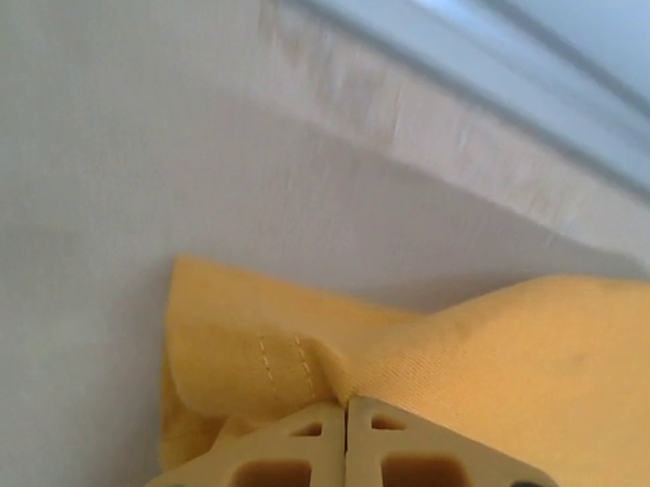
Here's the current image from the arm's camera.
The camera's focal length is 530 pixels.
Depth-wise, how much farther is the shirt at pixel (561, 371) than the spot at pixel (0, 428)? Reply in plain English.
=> About 7.9 cm.
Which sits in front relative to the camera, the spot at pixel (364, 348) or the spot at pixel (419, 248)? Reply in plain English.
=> Pretty sure it's the spot at pixel (364, 348).
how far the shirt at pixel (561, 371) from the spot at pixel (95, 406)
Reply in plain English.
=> They're about 15.6 cm apart.
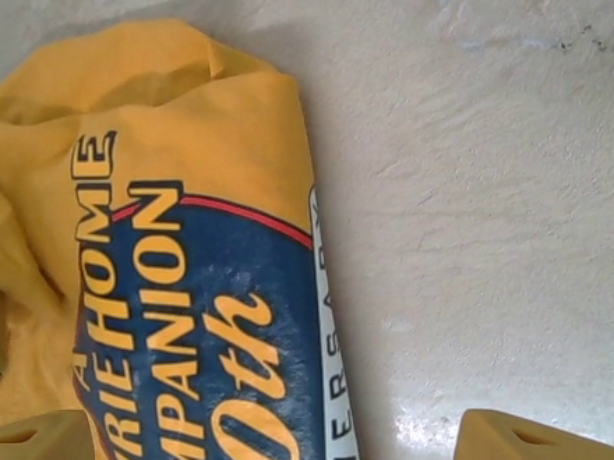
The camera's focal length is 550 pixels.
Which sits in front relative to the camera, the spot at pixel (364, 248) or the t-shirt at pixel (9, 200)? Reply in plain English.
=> Pretty sure it's the spot at pixel (364, 248).
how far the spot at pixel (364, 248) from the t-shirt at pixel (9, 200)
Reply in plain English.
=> They're about 15.9 cm apart.
